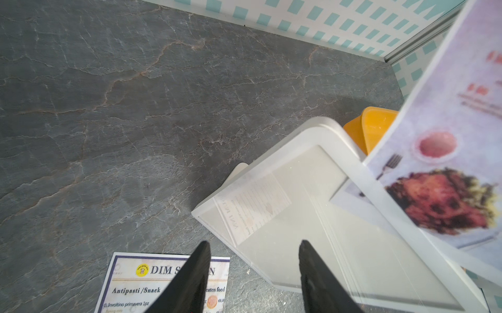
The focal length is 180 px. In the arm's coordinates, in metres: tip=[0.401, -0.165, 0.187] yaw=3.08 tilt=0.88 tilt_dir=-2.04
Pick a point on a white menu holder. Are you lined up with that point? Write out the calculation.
White menu holder: at (269, 209)
Going straight down, the gripper lands at: (199, 228)
Offset right in the picture ≈ 0.035 m
Offset up in the picture ≈ 0.021 m
Picture right, in the arm's axes = (cos(yaw), sin(yaw)) = (cos(3.08), sin(3.08)) = (-0.998, 0.062)
Picture up, in the arm's axes = (-sin(yaw), cos(yaw)) = (-0.062, -0.998)
Move = offset right × picture right + offset up × picture up = 0.035 × (-0.998, 0.062) + 0.021 × (-0.062, -0.998) = (-0.036, -0.019) m
New position = tip + move = (0.401, -0.165) + (-0.036, -0.019) = (0.365, -0.184) m
Distance to move = √((-0.036)² + (-0.019)²) = 0.041 m
Lined up (within 0.02 m)? 0.041 ≥ 0.02, so no
